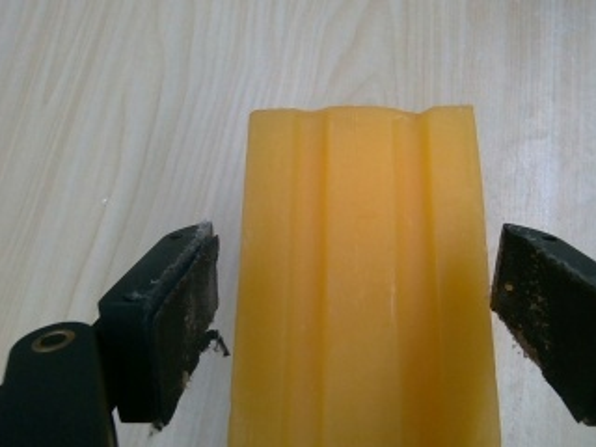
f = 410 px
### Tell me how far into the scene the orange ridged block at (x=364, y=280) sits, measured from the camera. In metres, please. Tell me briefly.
Roughly 0.110 metres.

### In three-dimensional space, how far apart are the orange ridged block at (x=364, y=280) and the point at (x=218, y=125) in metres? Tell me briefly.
Just about 0.149 metres.

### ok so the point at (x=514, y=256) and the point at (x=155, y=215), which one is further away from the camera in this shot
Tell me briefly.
Farther: the point at (x=155, y=215)

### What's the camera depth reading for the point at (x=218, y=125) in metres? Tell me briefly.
About 0.226 metres from the camera.

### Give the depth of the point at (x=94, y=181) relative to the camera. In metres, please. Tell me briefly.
The point at (x=94, y=181) sits about 0.227 metres away.

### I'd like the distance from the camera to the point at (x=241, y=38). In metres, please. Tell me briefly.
Roughly 0.239 metres from the viewpoint.

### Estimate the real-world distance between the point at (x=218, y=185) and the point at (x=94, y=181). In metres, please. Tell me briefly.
About 0.070 metres, straight-line.

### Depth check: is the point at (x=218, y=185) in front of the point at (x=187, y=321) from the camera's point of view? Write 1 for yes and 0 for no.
0

